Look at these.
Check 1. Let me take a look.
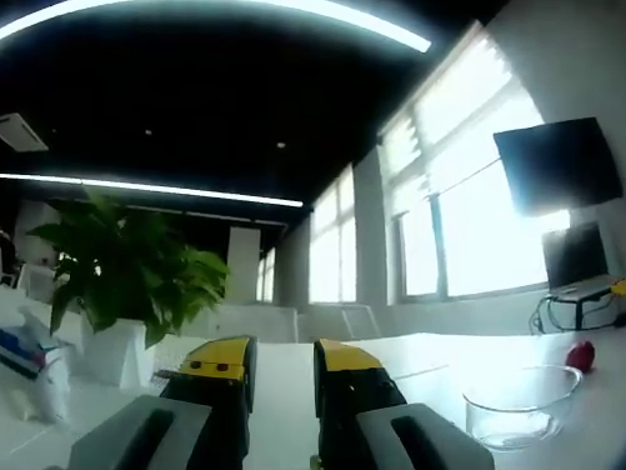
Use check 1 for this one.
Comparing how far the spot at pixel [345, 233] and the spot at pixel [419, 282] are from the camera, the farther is the spot at pixel [345, 233].
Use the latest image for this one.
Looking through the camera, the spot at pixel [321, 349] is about 0.10 m away.
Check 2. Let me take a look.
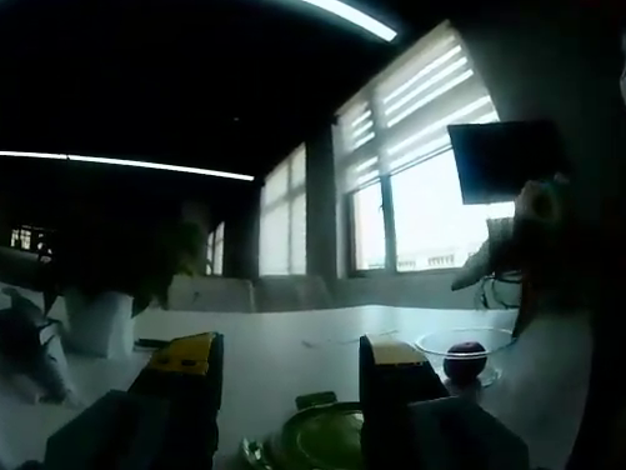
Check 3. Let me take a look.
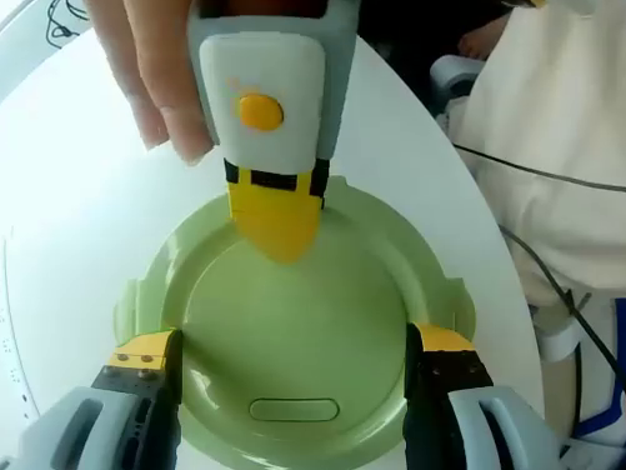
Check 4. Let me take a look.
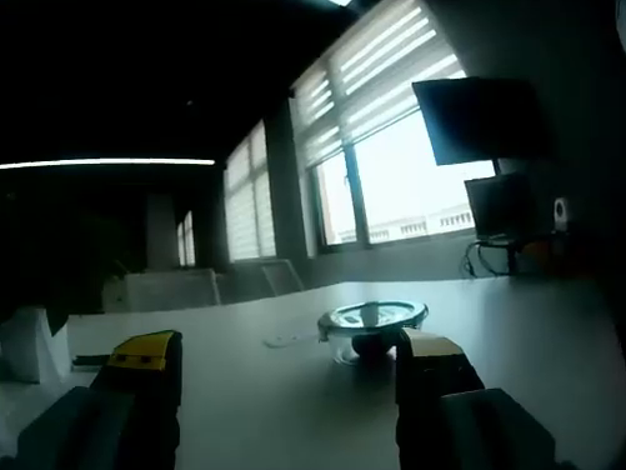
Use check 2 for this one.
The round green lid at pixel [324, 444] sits 0.19 m from the camera.
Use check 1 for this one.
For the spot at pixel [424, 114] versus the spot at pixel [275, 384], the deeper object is the spot at pixel [424, 114].
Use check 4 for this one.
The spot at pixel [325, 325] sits 0.36 m from the camera.
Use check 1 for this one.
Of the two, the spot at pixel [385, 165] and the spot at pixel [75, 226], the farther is the spot at pixel [385, 165].
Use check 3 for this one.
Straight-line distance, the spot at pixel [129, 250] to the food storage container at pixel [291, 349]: 0.17 m.
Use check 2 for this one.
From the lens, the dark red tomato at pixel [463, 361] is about 0.29 m away.
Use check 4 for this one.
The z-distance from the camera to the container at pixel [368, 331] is 0.32 m.
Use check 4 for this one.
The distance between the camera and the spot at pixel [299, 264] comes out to 2.63 m.
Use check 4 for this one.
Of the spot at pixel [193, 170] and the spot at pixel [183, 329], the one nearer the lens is the spot at pixel [183, 329].
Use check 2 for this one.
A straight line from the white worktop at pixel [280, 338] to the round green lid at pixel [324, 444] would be 0.50 m long.
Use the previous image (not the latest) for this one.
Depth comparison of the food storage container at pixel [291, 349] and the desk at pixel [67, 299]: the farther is the desk.
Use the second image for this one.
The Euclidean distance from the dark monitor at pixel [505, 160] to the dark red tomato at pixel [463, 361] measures 1.00 m.
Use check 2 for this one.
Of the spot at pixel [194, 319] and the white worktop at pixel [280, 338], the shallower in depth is the white worktop at pixel [280, 338].
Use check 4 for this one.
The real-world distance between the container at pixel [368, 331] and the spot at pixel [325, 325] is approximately 0.07 m.
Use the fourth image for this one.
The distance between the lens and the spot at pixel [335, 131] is 2.16 m.
